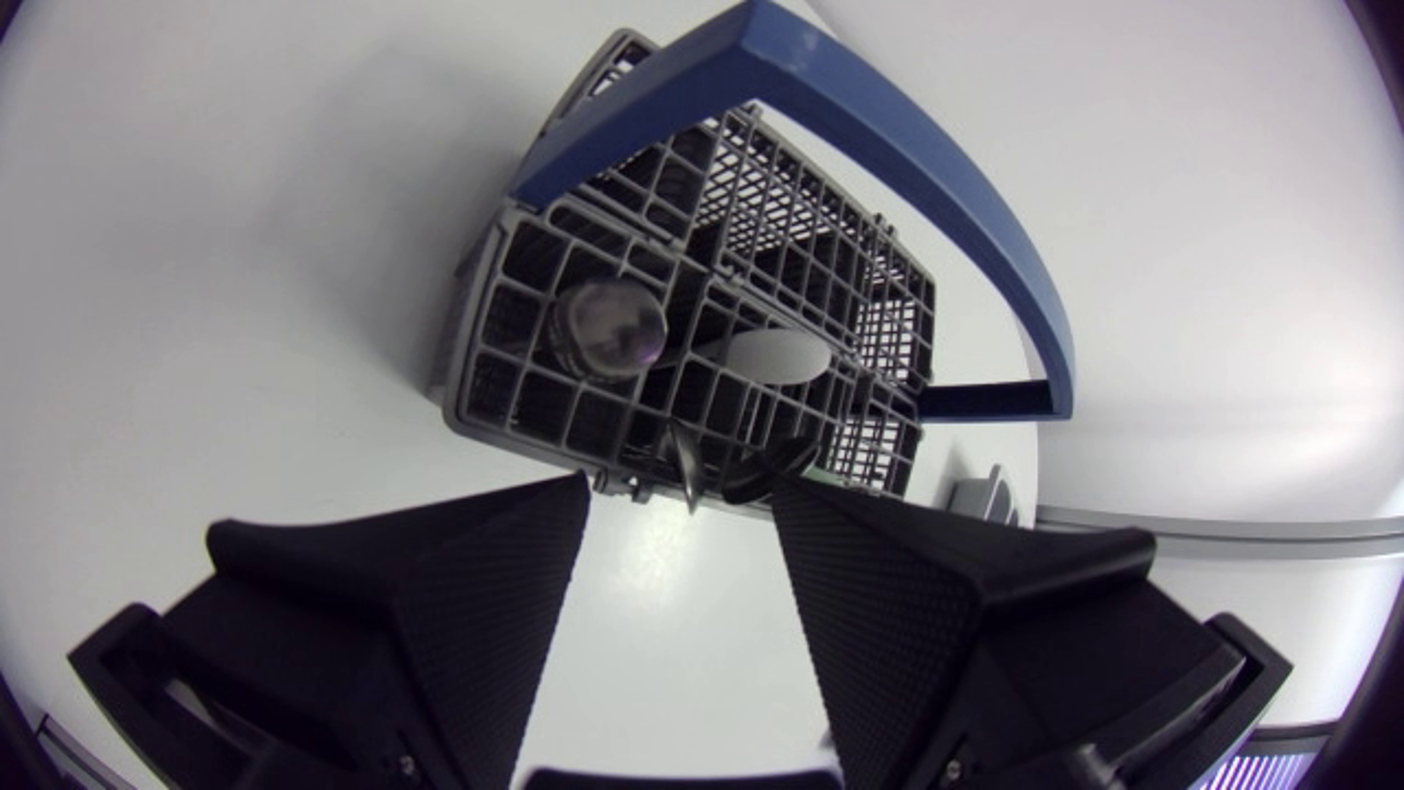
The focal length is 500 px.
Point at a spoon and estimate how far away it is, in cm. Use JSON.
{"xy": [777, 356], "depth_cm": 15.3}
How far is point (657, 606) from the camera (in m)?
0.285
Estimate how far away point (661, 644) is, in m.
0.286
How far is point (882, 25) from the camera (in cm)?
40.1
